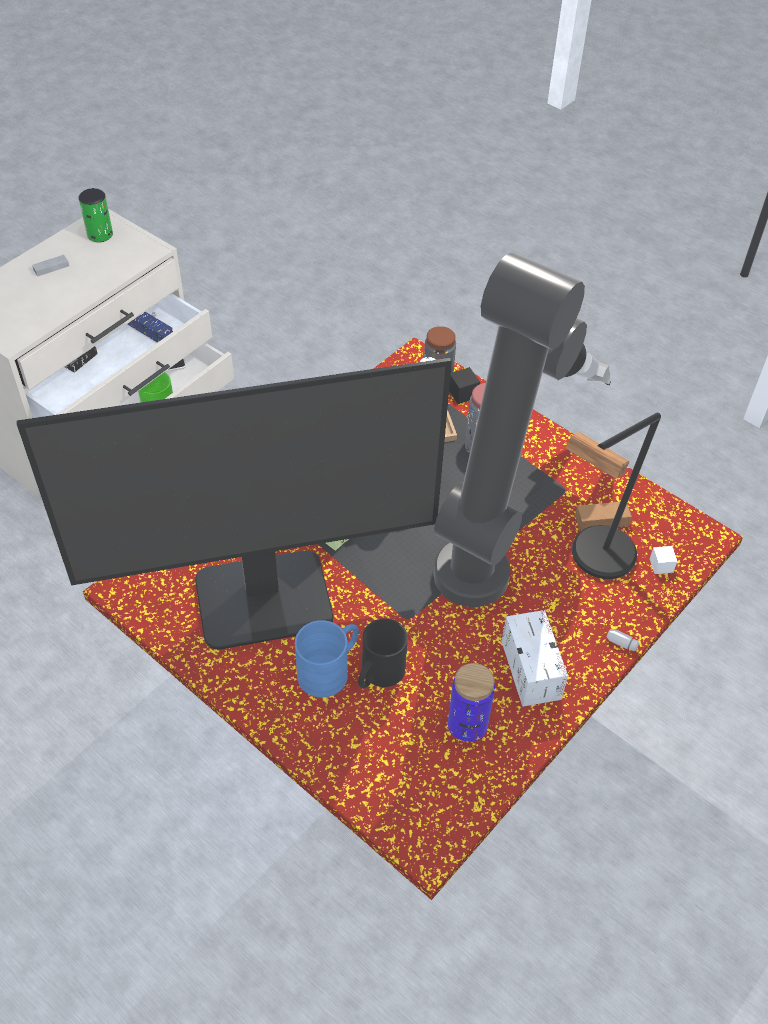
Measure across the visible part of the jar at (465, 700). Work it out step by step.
Physical size ≈ 6.0 cm
Edges: (451, 698), (491, 706)
Size in the image = √((491 − 451)² + (706 − 698)²) = 41 px
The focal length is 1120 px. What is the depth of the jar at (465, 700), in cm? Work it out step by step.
Distance from the camera = focal length × physical size ÷ size in the image = 1120 × 6.0 ÷ 41 = 163.9 cm
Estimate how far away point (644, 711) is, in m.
2.68
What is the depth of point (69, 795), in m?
2.52
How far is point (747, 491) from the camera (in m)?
3.12
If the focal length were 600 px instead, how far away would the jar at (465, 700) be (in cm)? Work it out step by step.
Distance from the camera = focal length × physical size ÷ size in the image = 600 × 6.0 ÷ 41 = 87.8 cm
